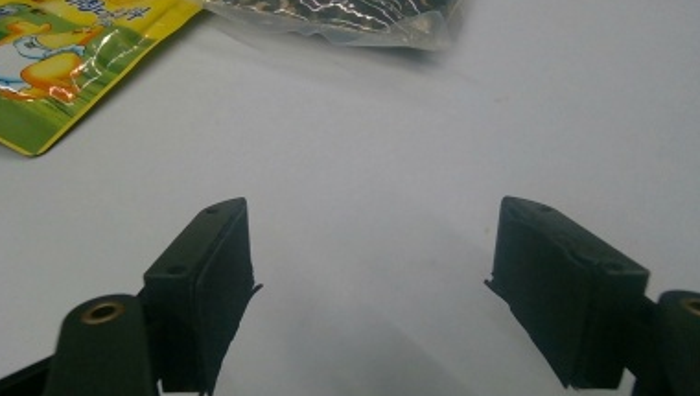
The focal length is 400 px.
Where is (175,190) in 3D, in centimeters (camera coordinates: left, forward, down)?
(7.8, 17.7, -0.3)

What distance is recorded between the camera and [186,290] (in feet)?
0.212

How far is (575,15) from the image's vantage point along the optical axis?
26.1 centimetres

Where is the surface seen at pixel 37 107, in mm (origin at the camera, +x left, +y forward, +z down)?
(160, 199, -46)

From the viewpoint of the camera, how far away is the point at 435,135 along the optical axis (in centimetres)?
19.5

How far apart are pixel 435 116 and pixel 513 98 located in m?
0.044

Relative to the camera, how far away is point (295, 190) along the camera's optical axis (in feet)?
0.573

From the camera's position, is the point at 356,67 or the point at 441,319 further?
the point at 356,67

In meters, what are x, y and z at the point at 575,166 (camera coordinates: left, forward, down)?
(-0.101, 0.181, -0.014)

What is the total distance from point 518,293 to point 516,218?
1.7cm

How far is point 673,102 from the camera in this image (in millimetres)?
206

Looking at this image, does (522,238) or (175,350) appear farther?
(522,238)

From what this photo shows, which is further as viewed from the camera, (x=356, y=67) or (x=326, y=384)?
(x=356, y=67)

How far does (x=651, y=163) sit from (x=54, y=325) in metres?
0.250

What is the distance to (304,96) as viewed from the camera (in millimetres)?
216

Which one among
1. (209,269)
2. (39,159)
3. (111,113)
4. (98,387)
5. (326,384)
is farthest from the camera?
(111,113)

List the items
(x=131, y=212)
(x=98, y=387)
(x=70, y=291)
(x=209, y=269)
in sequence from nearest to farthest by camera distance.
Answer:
(x=98, y=387) < (x=209, y=269) < (x=70, y=291) < (x=131, y=212)

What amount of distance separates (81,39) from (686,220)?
0.313 metres

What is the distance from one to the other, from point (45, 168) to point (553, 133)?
0.802ft

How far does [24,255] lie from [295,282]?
112mm

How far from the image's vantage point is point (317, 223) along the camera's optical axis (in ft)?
0.537

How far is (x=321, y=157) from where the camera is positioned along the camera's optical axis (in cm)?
18.7

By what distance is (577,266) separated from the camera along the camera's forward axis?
0.071 meters
